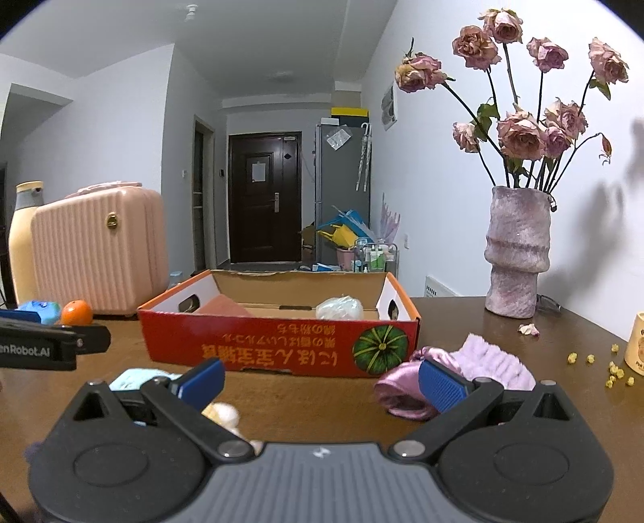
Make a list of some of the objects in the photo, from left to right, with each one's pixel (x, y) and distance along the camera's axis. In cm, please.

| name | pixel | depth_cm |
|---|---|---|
| orange fruit | [79, 312] | 38.3 |
| pink suitcase | [103, 246] | 41.7 |
| red cardboard box | [245, 320] | 30.5 |
| clear plastic bag | [345, 307] | 38.2 |
| dried pink rose | [463, 133] | 47.9 |
| stone flower vase | [518, 238] | 43.7 |
| dried pink rose | [521, 136] | 28.8 |
| dried pink rose | [556, 141] | 31.2 |

